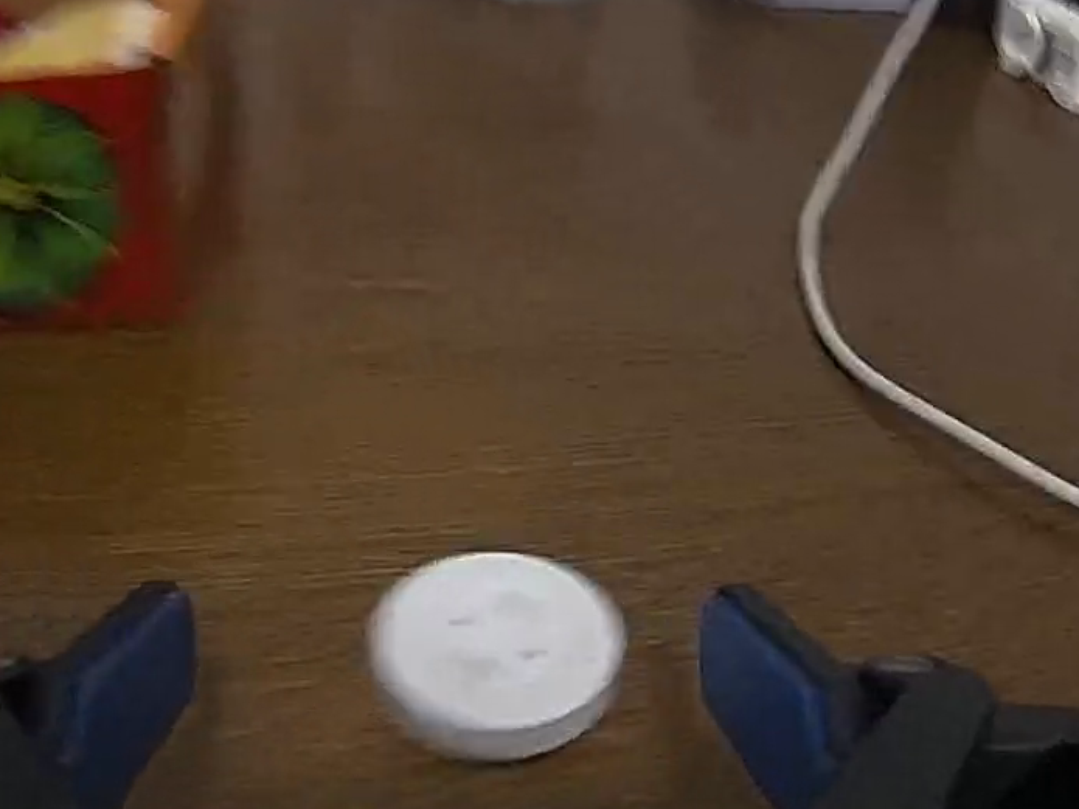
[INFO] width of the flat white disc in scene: 4 cm
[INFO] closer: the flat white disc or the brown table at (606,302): the flat white disc
